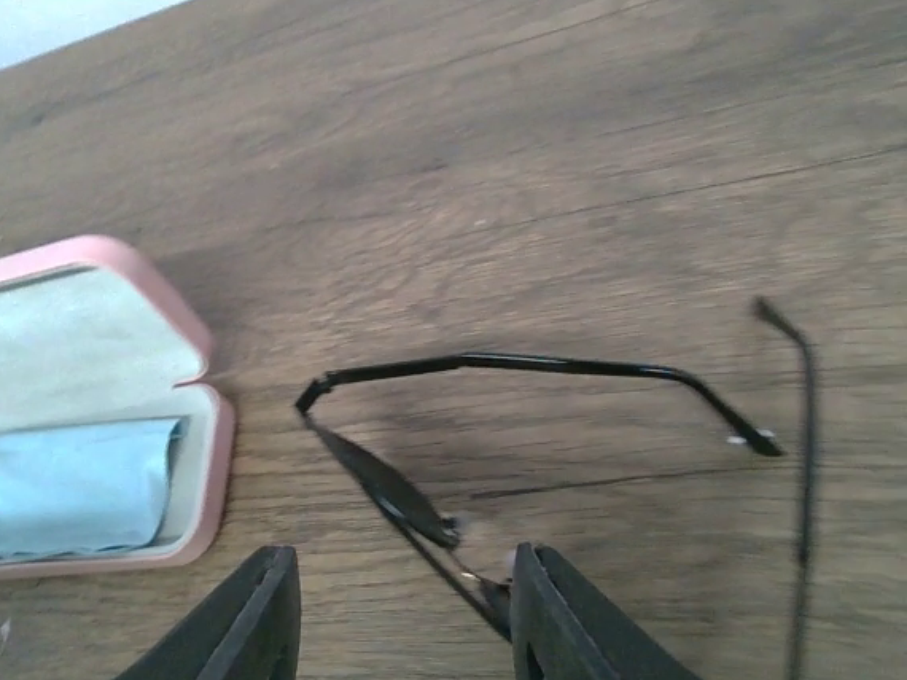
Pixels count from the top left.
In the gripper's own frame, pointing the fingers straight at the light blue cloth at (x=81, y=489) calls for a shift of 129 millimeters to the left and 80 millimeters down.
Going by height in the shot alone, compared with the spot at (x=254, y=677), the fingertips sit higher.
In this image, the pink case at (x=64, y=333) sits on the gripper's left.
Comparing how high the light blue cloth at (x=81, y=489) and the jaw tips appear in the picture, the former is higher.
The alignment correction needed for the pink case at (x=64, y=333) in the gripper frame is 135 millimeters to the left and 23 millimeters down.
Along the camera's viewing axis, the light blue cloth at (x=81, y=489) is 248 millimeters out.
